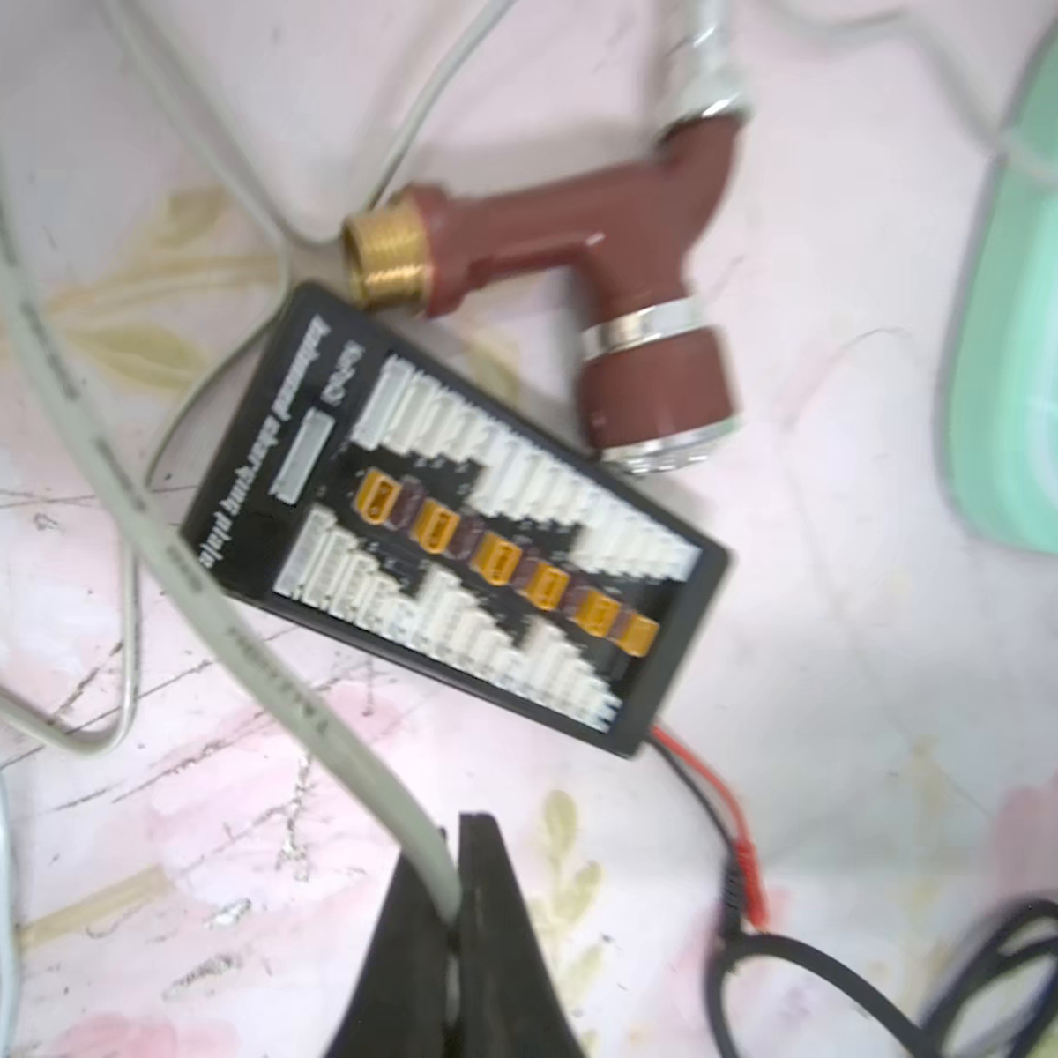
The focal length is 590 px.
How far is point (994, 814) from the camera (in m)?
0.286
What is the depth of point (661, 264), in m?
0.144
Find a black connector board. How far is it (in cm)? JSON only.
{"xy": [393, 512], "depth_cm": 14.4}
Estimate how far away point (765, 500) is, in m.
0.204
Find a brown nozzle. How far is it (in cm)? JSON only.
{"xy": [616, 222], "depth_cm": 14.2}
